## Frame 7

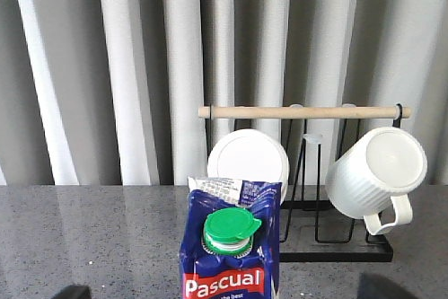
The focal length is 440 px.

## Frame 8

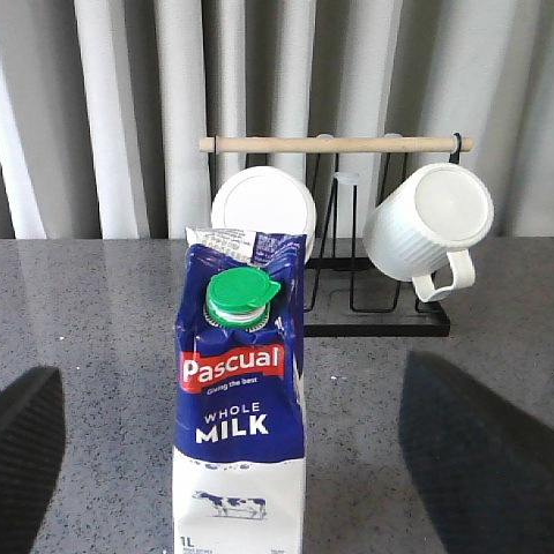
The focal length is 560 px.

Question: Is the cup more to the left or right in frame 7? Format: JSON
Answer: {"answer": "right"}

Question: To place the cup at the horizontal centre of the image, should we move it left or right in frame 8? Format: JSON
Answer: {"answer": "left"}

